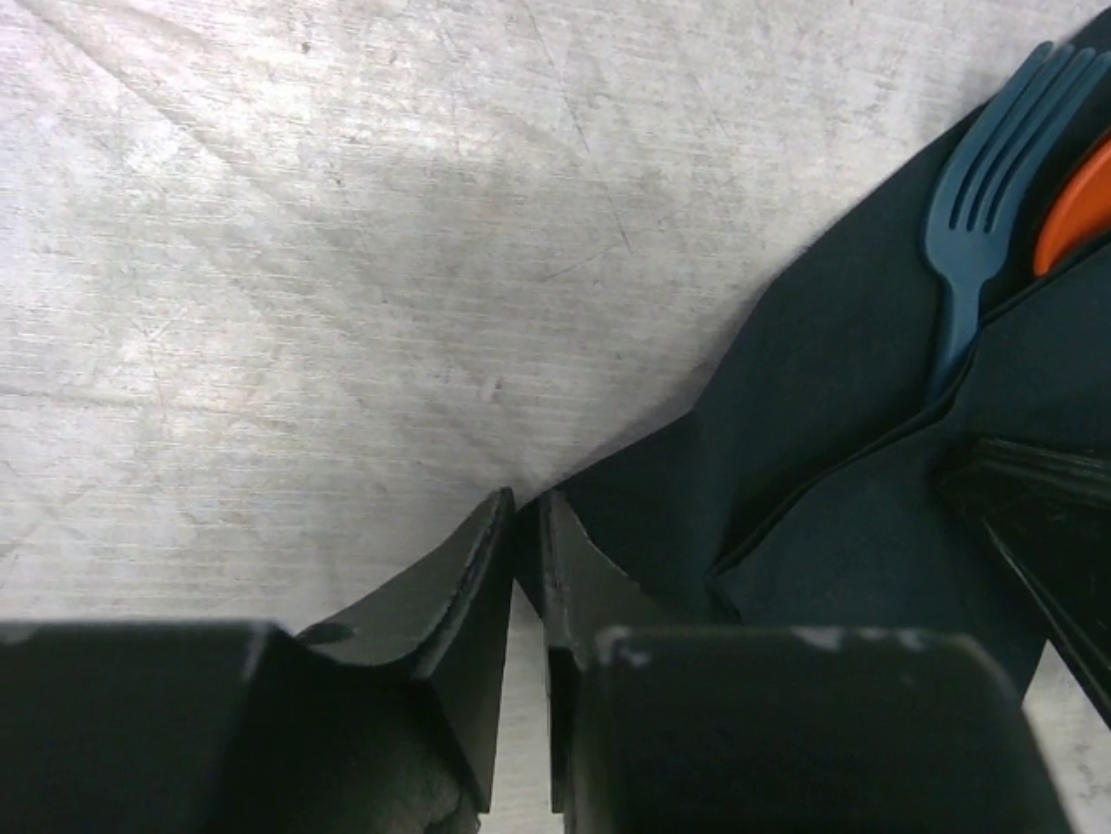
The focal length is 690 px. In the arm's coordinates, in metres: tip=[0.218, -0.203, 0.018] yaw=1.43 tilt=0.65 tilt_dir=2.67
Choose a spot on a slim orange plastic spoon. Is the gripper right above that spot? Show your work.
Slim orange plastic spoon: pixel (1078, 218)
Where the gripper would land: (525, 496)
Offset right in the picture ≈ 0.121 m
Offset up in the picture ≈ 0.062 m
Picture right, in the arm's axes = (cos(yaw), sin(yaw)) = (cos(1.43), sin(1.43)) = (0.140, 0.990)
Picture up, in the arm's axes = (-sin(yaw), cos(yaw)) = (-0.990, 0.140)
Move = offset right × picture right + offset up × picture up = 0.121 × (0.140, 0.990) + 0.062 × (-0.990, 0.140) = (-0.044, 0.128) m
Goal = tip + move = (0.218, -0.203) + (-0.044, 0.128) = (0.174, -0.075) m
Length of the move = √((-0.044)² + 0.128²) = 0.135 m
Lined up (within 0.02 m)? 0.135 ≥ 0.02, so no
